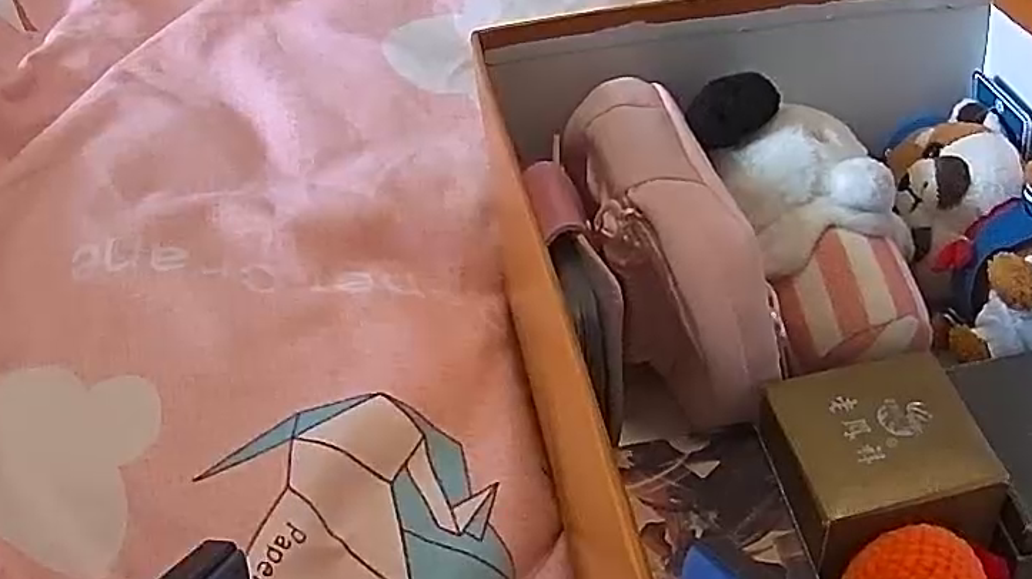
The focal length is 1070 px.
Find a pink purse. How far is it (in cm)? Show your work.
Position in the image: (673, 234)
Endpoints: (614, 272), (750, 226)
Apparent span = sqrt((750 - 614)^2 + (272 - 226)^2) = 144 px
Physical span: about 4.5 cm
Distance from the camera = focal length * physical span / apparent span = 1070 * 4.5 / 144 = 33.4 cm
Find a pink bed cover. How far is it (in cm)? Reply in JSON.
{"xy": [30, 221], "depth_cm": 40.3}
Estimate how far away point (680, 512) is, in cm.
30.1
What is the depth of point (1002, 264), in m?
0.311
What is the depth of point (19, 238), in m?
0.397
